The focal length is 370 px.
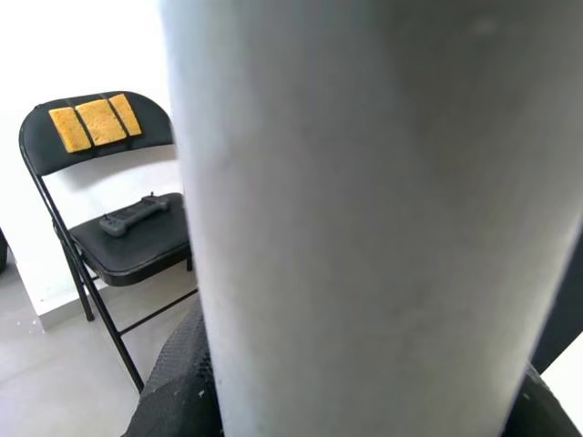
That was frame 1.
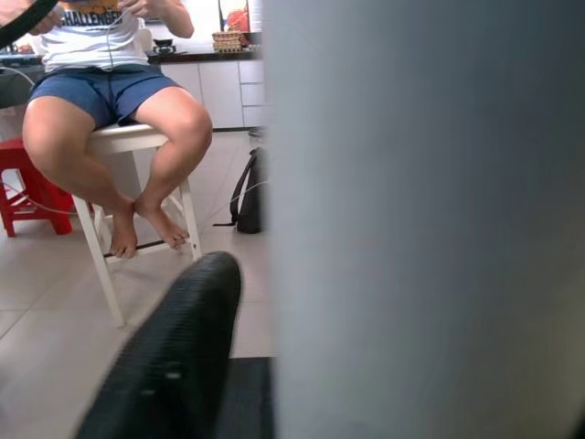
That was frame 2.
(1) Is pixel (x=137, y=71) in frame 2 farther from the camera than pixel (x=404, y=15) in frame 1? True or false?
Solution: true
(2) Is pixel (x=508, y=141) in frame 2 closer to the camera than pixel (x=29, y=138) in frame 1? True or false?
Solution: true
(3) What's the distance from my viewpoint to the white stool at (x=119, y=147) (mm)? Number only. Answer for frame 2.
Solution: 1041
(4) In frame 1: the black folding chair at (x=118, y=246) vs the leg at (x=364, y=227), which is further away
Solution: black folding chair
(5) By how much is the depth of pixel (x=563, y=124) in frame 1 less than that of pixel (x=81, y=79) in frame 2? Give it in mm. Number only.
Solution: 937
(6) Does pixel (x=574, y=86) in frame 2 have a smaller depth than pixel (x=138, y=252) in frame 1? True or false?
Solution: true
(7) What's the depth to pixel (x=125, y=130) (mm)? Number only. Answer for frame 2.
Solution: 1023
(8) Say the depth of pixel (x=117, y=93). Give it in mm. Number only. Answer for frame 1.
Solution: 1003
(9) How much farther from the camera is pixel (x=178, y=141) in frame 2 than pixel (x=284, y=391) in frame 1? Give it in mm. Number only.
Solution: 954
